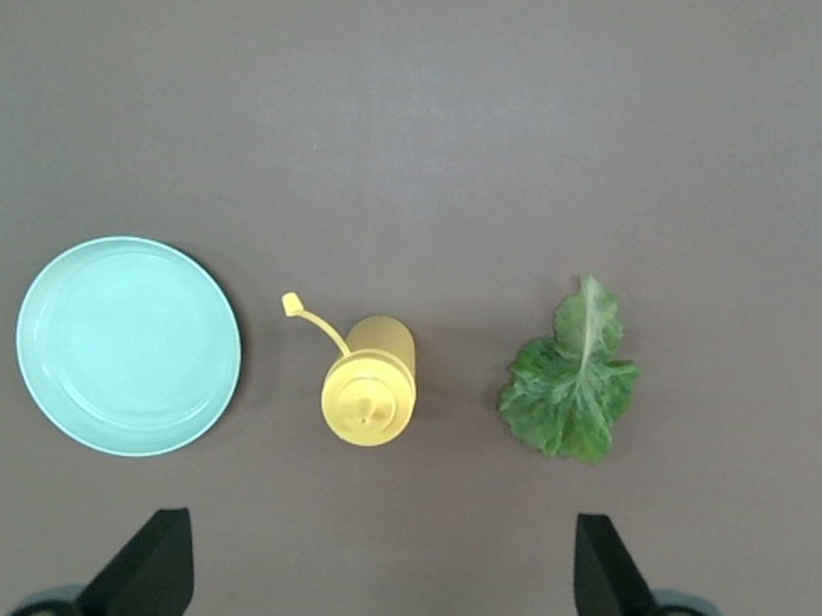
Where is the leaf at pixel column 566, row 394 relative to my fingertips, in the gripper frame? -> It's 132 mm right, 77 mm down and 401 mm forward.
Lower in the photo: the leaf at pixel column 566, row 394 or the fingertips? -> In the photo, the fingertips appear lower than the leaf at pixel column 566, row 394.
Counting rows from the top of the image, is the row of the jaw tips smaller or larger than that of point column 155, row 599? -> The row number is smaller for the jaw tips.
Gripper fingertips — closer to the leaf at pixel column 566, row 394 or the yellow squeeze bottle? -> The yellow squeeze bottle is closer.
